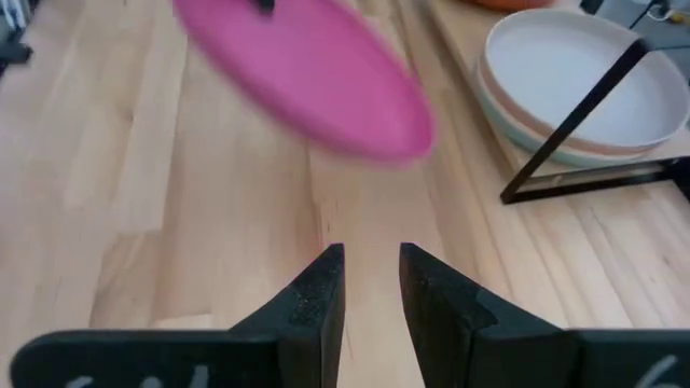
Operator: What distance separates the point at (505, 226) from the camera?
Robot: roughly 33.7 cm
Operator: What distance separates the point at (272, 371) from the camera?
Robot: roughly 3.7 cm
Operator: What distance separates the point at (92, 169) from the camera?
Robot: roughly 34.0 cm
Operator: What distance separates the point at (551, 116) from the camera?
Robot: roughly 30.9 cm
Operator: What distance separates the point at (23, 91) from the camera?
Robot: roughly 38.4 cm
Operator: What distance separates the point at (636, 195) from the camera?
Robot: roughly 36.5 cm
